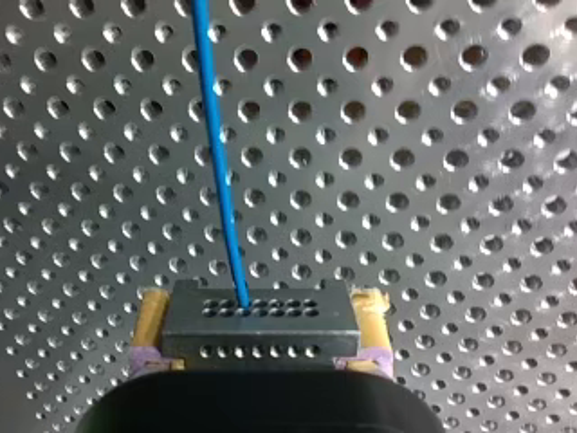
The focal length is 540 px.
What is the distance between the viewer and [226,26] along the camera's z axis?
0.197m

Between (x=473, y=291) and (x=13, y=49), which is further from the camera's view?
(x=473, y=291)

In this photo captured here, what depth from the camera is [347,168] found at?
0.733 feet

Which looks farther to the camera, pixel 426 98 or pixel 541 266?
pixel 541 266

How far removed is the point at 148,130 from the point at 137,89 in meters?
0.018

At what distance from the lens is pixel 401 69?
20.0 cm

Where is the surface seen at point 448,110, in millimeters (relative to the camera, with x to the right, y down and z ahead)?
(59, -39, 207)

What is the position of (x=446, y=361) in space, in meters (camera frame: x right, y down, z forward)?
(0.079, 0.073, 0.277)

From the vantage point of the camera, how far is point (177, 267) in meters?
0.264

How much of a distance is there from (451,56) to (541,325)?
0.136 meters

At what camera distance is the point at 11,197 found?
0.248m

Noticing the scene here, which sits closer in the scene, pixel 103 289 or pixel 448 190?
pixel 448 190

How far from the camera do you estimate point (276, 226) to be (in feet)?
0.795

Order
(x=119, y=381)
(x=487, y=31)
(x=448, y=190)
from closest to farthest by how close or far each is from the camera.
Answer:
(x=487, y=31), (x=448, y=190), (x=119, y=381)

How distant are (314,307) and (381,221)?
0.128 meters

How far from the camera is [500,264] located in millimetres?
241

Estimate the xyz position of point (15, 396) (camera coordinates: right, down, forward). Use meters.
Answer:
(-0.173, 0.114, 0.333)

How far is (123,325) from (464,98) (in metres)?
0.201

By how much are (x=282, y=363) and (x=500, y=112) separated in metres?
0.141

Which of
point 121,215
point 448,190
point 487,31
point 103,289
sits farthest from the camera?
point 103,289

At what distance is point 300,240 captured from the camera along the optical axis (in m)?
0.248

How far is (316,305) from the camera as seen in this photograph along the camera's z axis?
114mm

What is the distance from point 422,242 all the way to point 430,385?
91 mm
